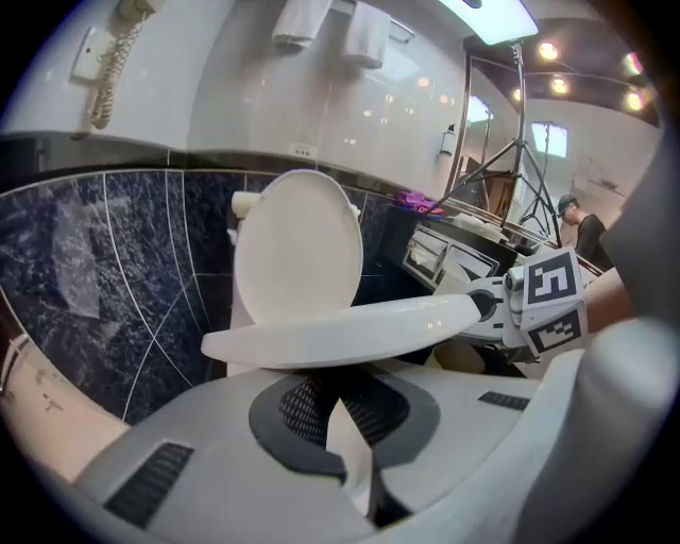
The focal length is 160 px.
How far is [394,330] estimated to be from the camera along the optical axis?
62mm

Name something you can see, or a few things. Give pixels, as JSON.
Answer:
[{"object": "tripod", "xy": [521, 142]}]

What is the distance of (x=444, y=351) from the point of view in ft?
2.141

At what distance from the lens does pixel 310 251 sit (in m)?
0.433

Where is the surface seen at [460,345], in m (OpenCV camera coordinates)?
(0.613, 0.380, 0.637)

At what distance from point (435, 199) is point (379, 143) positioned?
0.431 meters

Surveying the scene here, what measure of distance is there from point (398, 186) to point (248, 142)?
24.50 inches

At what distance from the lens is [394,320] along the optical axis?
6.4 centimetres

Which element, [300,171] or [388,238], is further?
[388,238]

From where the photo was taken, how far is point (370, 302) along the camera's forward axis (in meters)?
0.960

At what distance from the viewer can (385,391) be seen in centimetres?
6.3

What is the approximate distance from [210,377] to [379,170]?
1217mm

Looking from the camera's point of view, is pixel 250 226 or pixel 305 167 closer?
pixel 250 226

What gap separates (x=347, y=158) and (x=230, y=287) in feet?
2.370

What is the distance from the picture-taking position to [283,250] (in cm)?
40.5

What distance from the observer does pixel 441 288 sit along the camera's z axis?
454mm

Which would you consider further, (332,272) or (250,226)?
(332,272)

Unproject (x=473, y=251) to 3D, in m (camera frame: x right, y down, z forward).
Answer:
(0.373, -0.050, 0.362)
